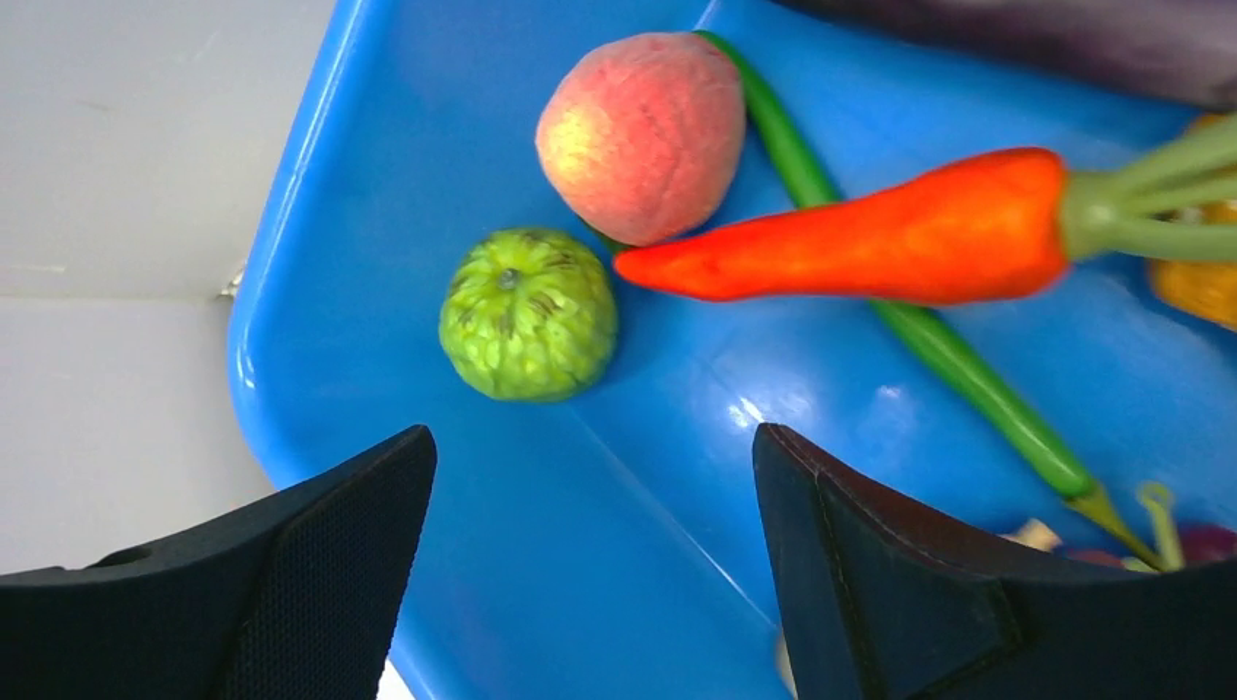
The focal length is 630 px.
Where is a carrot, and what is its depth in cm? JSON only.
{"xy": [972, 234], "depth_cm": 16.2}
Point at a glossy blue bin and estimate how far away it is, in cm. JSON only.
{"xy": [590, 589], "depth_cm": 23.6}
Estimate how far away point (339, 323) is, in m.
0.238
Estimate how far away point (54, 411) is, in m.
0.401
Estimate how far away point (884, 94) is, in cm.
21.8
